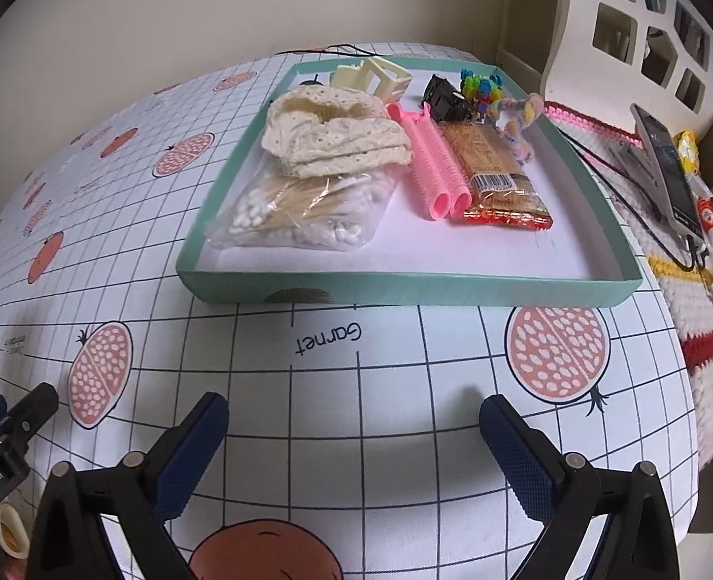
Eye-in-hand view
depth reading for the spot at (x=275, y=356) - 0.131 m
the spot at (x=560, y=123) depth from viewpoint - 0.250 m
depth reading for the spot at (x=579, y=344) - 0.121 m
